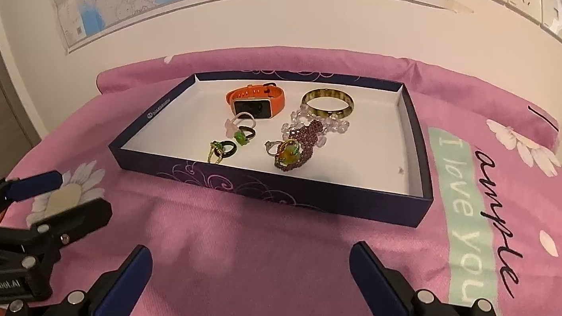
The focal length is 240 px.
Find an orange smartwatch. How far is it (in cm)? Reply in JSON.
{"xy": [262, 101], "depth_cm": 25.2}
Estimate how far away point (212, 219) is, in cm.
18.1
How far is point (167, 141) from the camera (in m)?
0.267
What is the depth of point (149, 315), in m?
0.131
